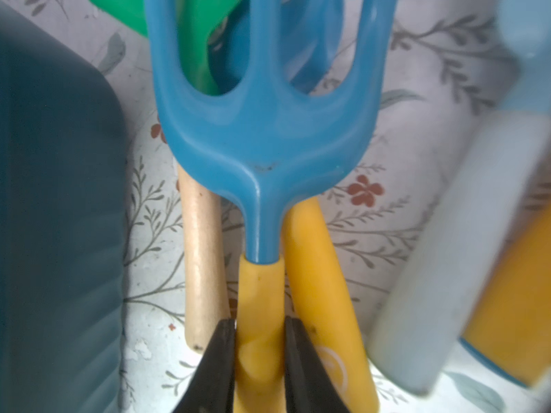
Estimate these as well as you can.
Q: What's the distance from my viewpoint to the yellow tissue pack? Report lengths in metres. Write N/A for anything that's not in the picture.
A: N/A
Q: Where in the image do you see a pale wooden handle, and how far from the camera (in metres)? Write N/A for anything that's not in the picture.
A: column 203, row 267, 0.098 meters
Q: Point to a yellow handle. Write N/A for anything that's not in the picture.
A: column 261, row 296
